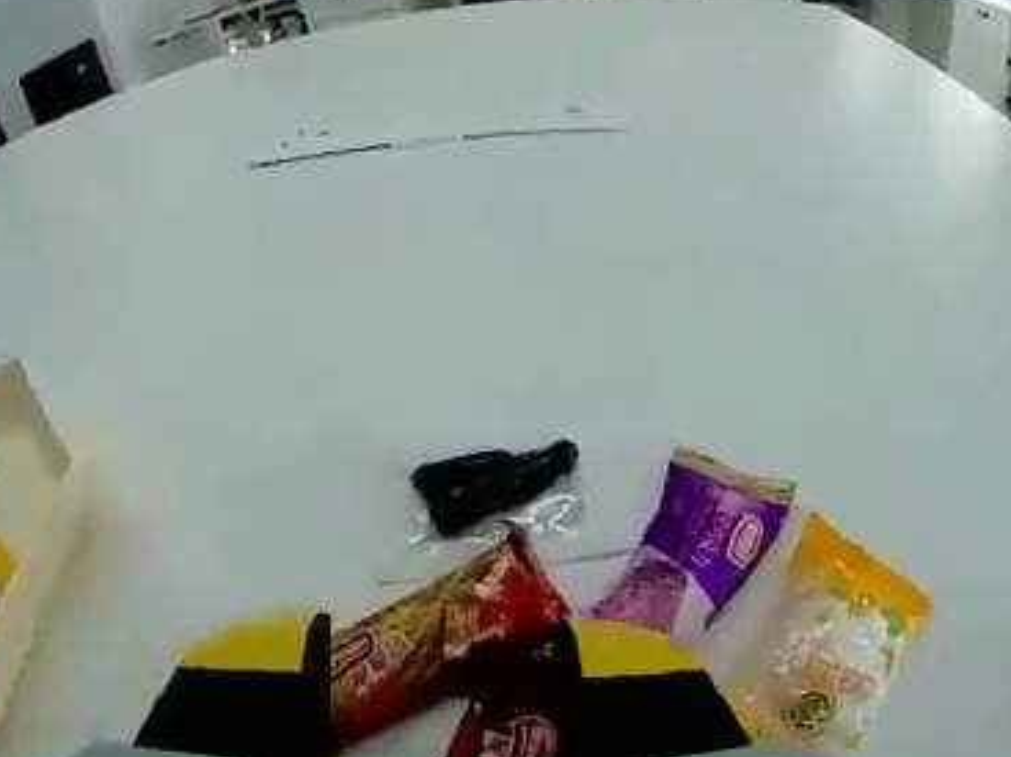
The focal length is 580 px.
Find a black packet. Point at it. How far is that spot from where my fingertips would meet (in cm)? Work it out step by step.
Where the fingertips would meet: at (491, 600), depth ~ 12.8 cm
Black packet: at (491, 485), depth ~ 17.5 cm
Forward = object depth - fingertip depth = 17.5 - 12.8 = 4.7 cm
Right of the fingertips ~ 0.4 cm
Down from the fingertips ~ -1.8 cm
Total distance = sqrt(forward**2 + right**2 + down**2) = sqrt(4.7**2 + 0.4**2 + (-1.8)**2) = 5.0 cm
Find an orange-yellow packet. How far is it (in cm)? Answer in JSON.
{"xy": [825, 659], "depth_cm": 10.9}
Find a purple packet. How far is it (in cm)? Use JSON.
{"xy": [698, 535], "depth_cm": 14.4}
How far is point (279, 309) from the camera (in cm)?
27.9
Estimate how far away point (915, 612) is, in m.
0.110
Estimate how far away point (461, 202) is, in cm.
32.2
